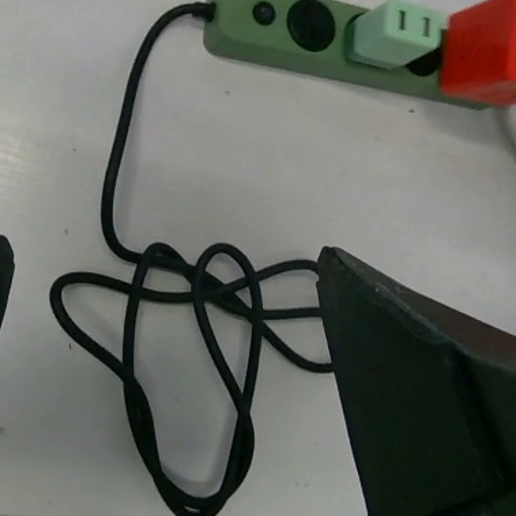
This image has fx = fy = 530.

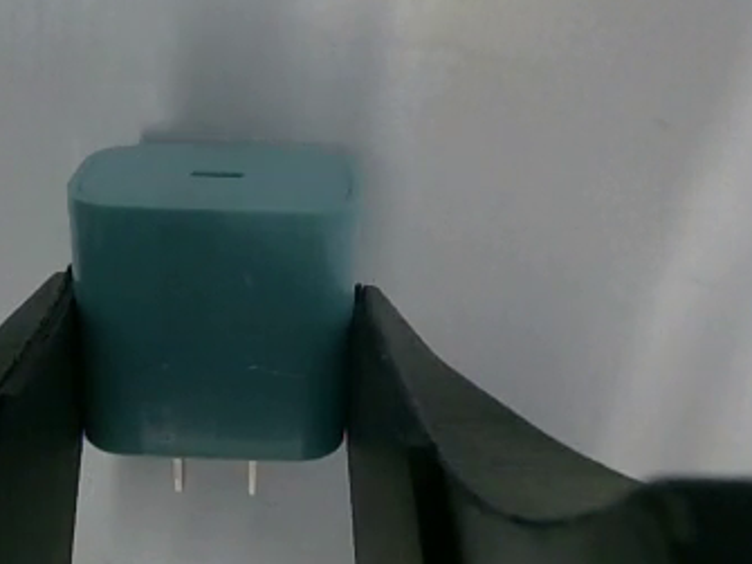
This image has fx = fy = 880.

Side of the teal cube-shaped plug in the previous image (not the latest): right.
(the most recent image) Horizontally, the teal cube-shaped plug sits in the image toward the left.
